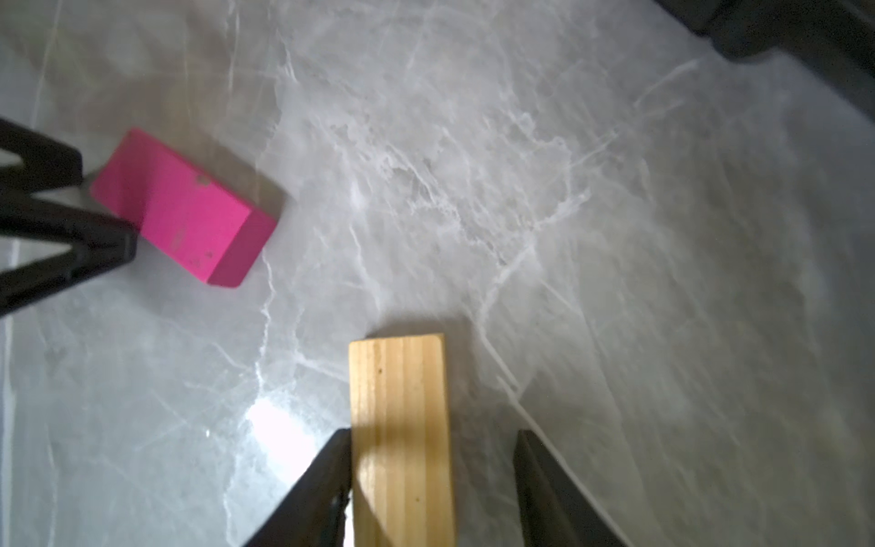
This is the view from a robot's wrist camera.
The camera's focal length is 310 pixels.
What's the span of the pink block located at <189, 215> along its longest direction?
Answer: 0.061 m.
How far should the jaws open to grab the pink block located at <189, 215>?
Answer: 0.028 m.
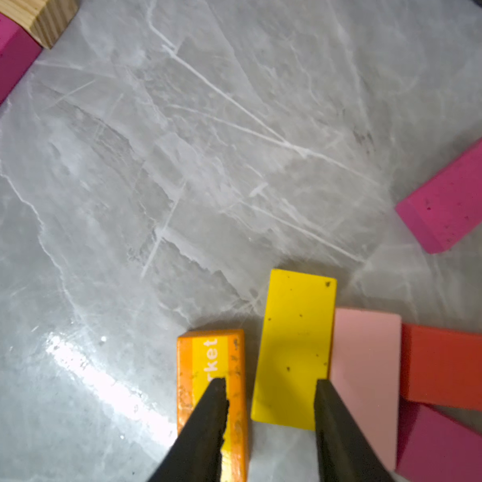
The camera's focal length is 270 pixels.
How far should the jaws open to grab the yellow block located at <295, 347>?
Answer: 0.030 m.
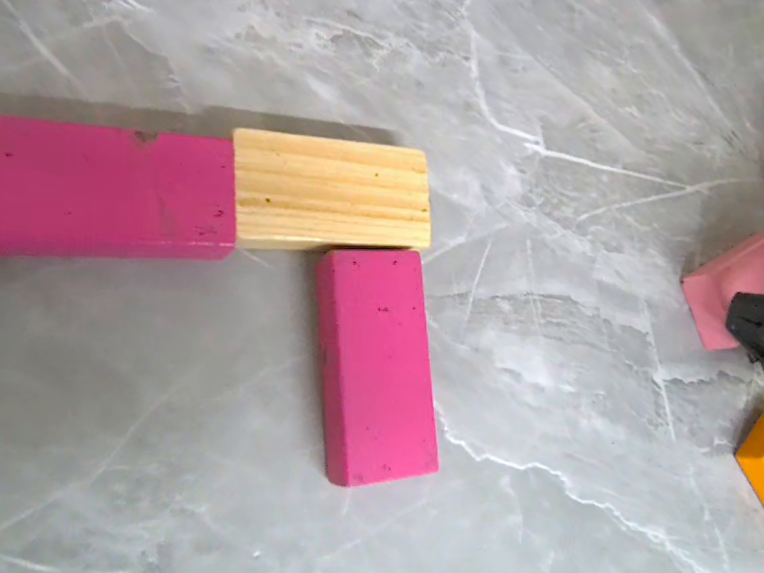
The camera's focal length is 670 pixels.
How far should the jaws open to grab the plain wood block located at <326, 192>?
Answer: 0.029 m.
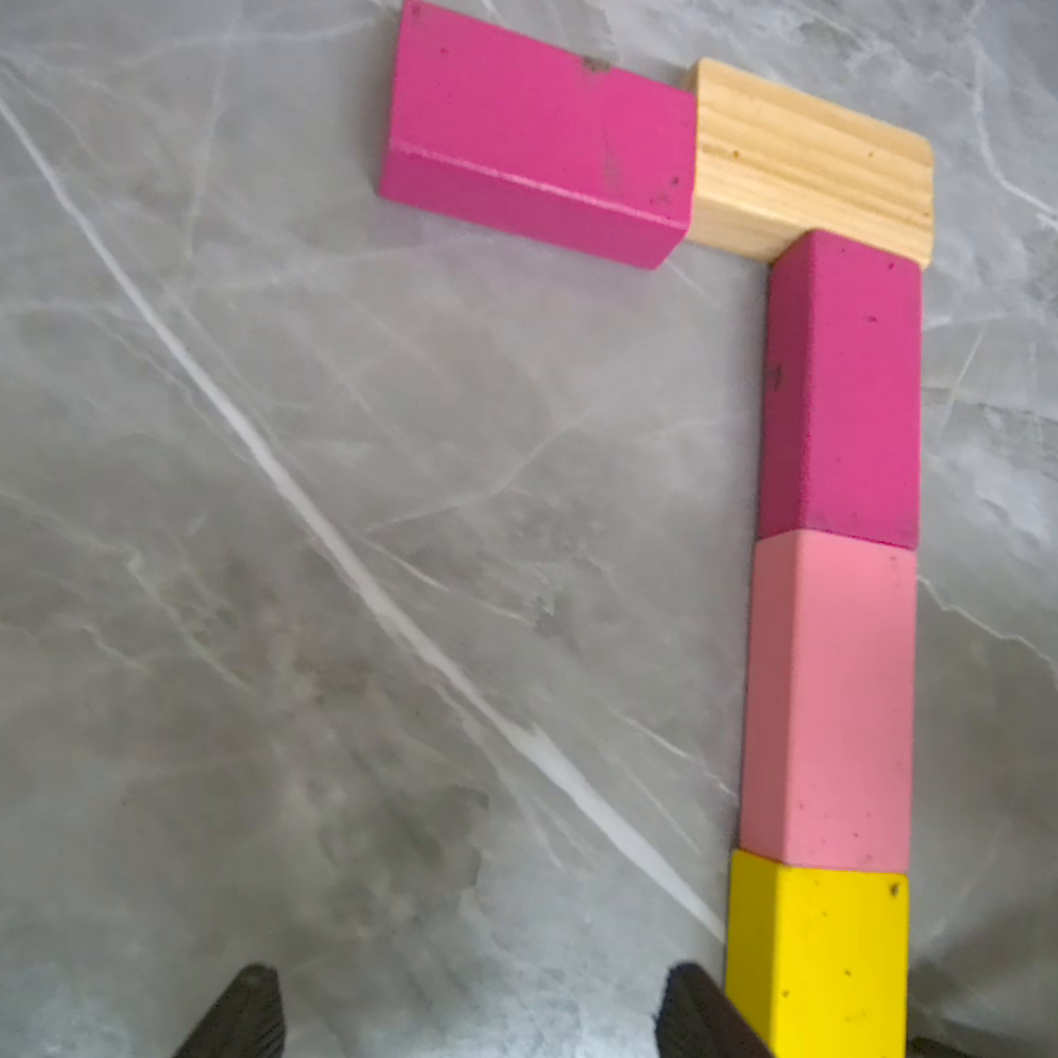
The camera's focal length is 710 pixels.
How far should the jaws open to grab the magenta block located at <839, 443>?
Answer: 0.032 m.
